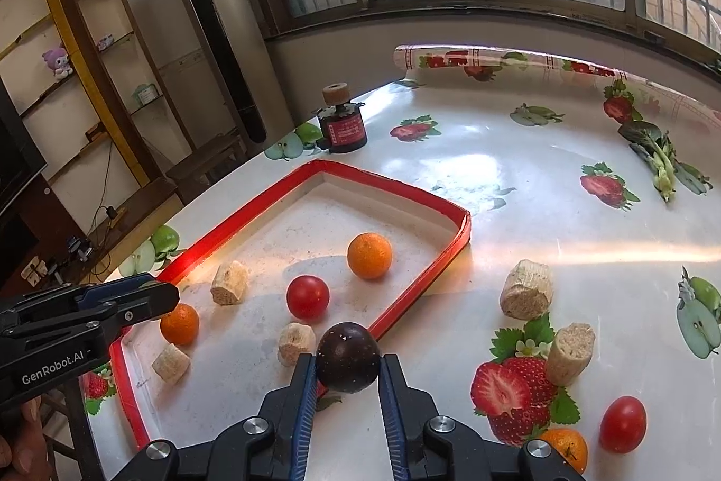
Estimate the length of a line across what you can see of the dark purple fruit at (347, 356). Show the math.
Real size ≈ 2.8 cm
Opposite edges: (345, 322), (350, 394)
Size in the image = sqrt((350 - 345)^2 + (394 - 322)^2) = 72 px
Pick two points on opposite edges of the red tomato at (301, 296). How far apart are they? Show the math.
Real size ≈ 3.2 cm
Opposite edges: (286, 292), (328, 305)
Size in the image = sqrt((328 - 286)^2 + (305 - 292)^2) = 44 px
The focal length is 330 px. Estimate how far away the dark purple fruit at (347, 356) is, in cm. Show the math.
Depth = focal length * real size / size in the image = 330 * 2.8 / 72 = 12.8 cm
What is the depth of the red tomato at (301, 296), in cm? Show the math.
Depth = focal length * real size / size in the image = 330 * 3.2 / 44 = 24.0 cm
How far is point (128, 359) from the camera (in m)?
0.26
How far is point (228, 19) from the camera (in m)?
1.30
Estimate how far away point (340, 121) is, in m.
0.38
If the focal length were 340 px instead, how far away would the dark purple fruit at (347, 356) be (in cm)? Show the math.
Depth = focal length * real size / size in the image = 340 * 2.8 / 72 = 13.2 cm
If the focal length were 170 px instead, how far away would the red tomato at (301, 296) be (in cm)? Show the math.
Depth = focal length * real size / size in the image = 170 * 3.2 / 44 = 12.4 cm
